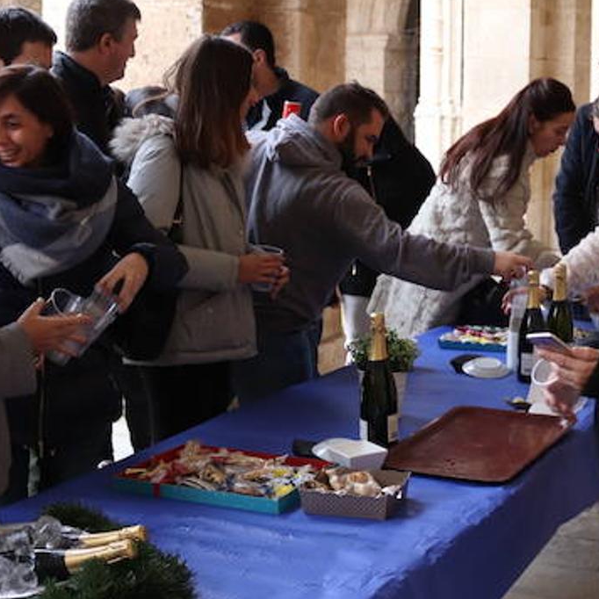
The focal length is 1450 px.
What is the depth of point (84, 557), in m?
2.09
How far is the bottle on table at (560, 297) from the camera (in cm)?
387.1
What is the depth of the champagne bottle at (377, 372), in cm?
320.1
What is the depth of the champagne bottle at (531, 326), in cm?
389.5
